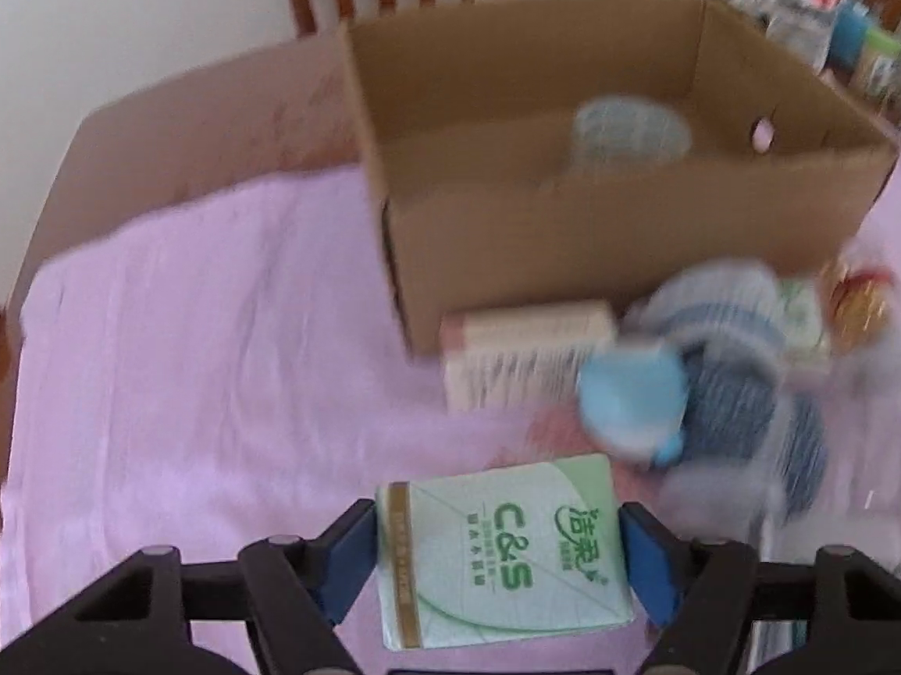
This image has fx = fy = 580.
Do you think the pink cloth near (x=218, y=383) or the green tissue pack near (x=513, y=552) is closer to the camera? The green tissue pack is closer to the camera.
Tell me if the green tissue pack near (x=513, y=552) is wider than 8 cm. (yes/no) no
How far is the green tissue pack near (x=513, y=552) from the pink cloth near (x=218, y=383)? Straight line: 226 mm.
